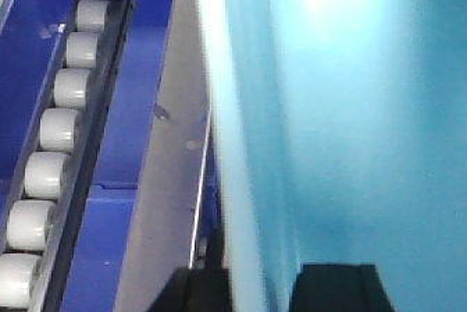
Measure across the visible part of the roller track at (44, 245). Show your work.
True span ≈ 4.3 cm
Opposite edges: (1, 232), (70, 254)
Span in the image = √((70 − 1)² + (254 − 232)²) = 72 px
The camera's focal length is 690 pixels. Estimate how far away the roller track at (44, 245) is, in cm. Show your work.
Depth = focal length × true span ÷ span in the image = 690 × 4.3 ÷ 72 = 41.2 cm
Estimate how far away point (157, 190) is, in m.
0.390
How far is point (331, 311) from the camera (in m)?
0.098
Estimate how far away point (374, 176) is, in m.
0.195
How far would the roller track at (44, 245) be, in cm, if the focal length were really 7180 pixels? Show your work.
Depth = focal length × true span ÷ span in the image = 7180 × 4.3 ÷ 72 = 428.8 cm
